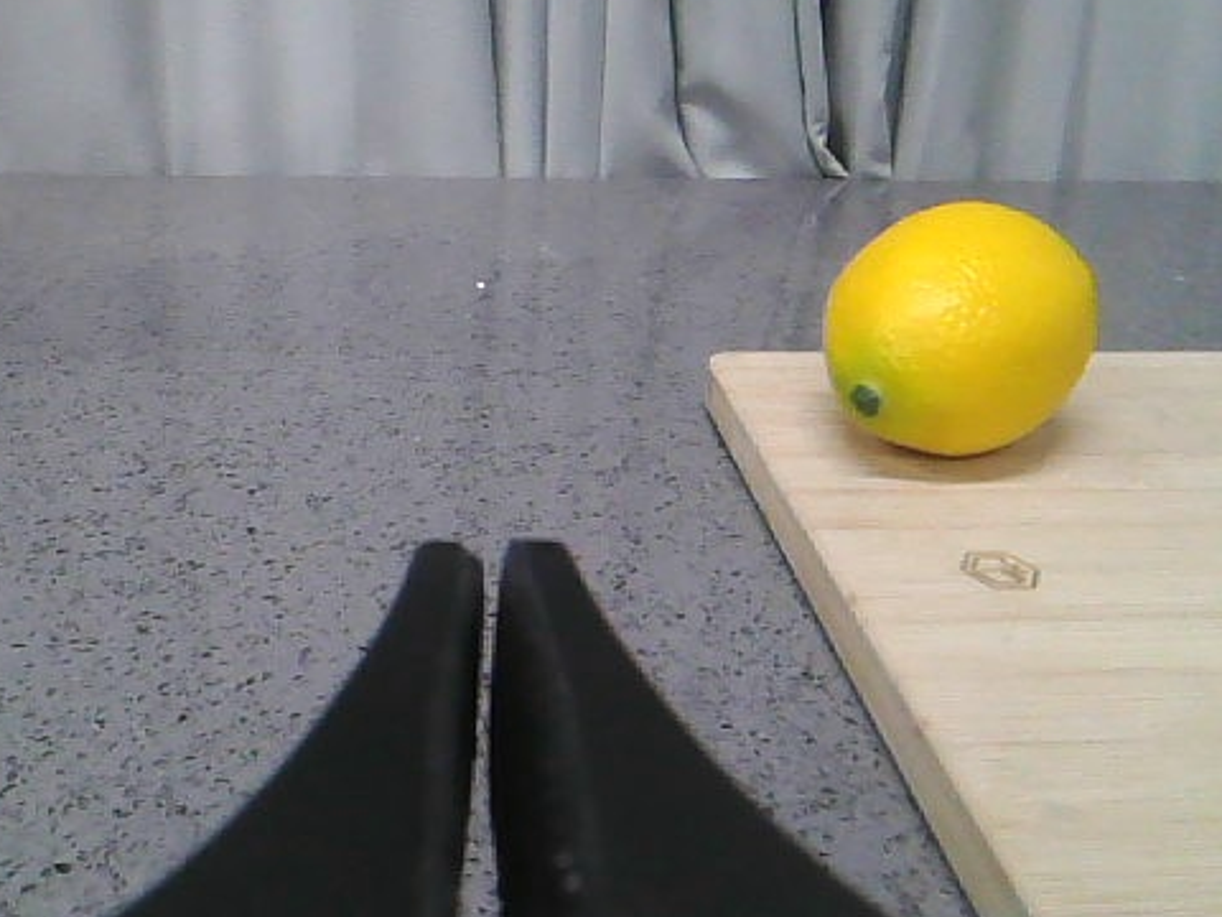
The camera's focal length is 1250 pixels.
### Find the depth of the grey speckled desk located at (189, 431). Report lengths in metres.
0.407 m

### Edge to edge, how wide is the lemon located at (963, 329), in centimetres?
7.1 cm

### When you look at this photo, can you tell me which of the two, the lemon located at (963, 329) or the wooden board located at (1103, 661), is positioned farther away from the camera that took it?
the lemon

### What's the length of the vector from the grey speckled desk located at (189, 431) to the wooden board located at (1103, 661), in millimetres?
269 mm

